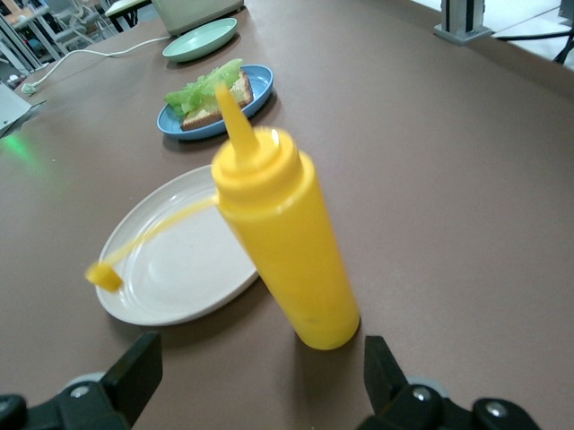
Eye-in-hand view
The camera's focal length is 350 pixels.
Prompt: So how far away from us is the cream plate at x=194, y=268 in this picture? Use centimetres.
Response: 32.4 centimetres

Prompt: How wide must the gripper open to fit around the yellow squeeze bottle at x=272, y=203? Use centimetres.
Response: 4.4 centimetres

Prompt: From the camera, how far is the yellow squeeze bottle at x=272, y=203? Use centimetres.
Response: 14.2 centimetres

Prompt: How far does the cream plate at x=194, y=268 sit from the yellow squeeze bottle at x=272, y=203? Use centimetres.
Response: 20.7 centimetres

